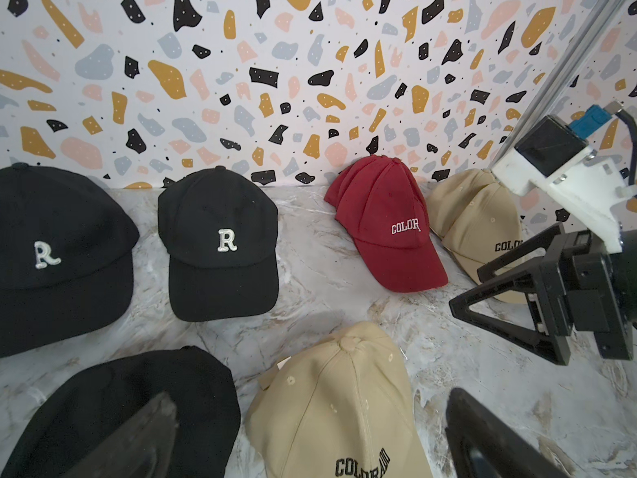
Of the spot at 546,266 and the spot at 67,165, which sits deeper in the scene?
The spot at 67,165
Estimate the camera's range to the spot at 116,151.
Around 49.4 centimetres
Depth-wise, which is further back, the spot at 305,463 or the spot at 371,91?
The spot at 371,91
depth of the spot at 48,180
Around 34.6 centimetres
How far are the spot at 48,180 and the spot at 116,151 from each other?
Around 16.9 centimetres
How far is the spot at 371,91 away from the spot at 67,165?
Around 59.2 centimetres
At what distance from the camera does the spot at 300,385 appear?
Around 26.9 centimetres
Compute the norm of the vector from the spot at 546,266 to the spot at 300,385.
Around 22.2 centimetres
